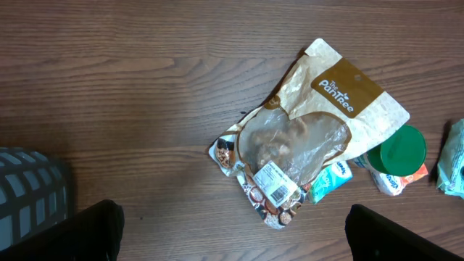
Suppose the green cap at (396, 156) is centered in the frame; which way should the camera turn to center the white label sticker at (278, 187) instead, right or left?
left

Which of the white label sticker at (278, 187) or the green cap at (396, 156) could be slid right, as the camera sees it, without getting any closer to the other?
the green cap

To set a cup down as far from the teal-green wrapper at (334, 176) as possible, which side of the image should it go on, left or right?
left

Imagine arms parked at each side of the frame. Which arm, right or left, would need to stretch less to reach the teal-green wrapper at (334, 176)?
right

